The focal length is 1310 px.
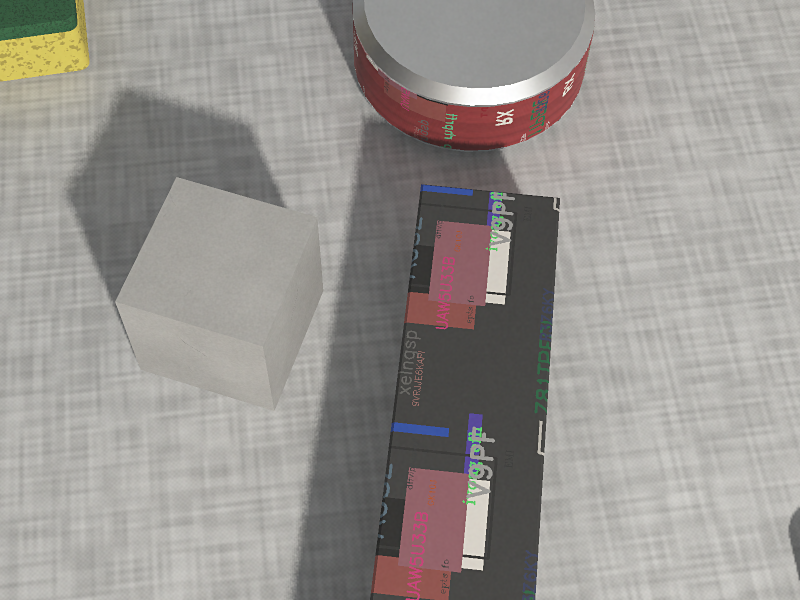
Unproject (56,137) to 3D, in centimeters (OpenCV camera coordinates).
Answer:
(-12.3, -5.8, 46.7)

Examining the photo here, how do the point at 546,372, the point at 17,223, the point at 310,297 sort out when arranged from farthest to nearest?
the point at 17,223, the point at 310,297, the point at 546,372

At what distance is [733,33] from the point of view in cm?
49.4

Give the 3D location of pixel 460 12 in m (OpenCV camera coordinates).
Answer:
(0.021, -0.099, 0.452)

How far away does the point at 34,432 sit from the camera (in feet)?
1.355

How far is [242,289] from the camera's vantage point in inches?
15.19

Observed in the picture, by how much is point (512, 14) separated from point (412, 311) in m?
0.121

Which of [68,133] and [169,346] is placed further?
[68,133]

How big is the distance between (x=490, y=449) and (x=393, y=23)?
159mm

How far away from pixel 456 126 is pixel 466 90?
1.6cm

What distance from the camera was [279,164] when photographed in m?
0.463

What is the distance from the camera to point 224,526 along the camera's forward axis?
1.309 ft

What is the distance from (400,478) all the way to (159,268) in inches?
3.75

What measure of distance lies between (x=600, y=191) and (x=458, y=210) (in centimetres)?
7.0

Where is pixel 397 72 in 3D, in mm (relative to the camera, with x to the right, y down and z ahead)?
(-1, -77, 442)

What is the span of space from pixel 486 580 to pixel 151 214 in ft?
0.591

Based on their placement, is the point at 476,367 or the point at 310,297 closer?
the point at 476,367

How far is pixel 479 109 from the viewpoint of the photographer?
44.0 cm

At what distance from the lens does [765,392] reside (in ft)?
1.387

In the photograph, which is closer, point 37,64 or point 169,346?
point 169,346

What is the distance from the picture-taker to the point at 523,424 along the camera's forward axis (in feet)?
1.242

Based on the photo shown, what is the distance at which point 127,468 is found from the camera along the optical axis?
0.408 meters

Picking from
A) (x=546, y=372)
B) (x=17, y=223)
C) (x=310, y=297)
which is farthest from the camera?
(x=17, y=223)
